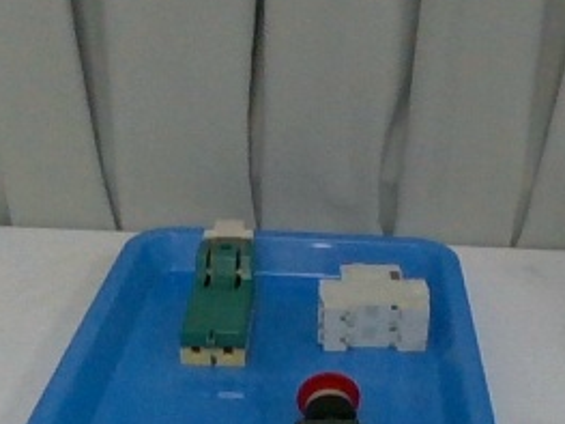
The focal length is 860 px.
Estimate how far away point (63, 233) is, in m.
0.746
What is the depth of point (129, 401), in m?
0.548
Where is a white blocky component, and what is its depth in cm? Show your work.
Pixel: (374, 306)
Edges: (319, 307), (428, 307)
Size in the image = 428 − 319 = 109 px
Real size ≈ 7.5 cm
Distance from the camera = focal length × real size ÷ size in the image = 860 × 7.5 ÷ 109 = 59.2 cm
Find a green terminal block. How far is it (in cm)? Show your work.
Pixel: (222, 300)
Edges: (192, 291), (251, 298)
Size in the image = √((251 − 192)² + (298 − 291)²) = 59 px
Real size ≈ 4.3 cm
Distance from the camera = focal length × real size ÷ size in the image = 860 × 4.3 ÷ 59 = 62.7 cm
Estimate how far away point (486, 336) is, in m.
0.631
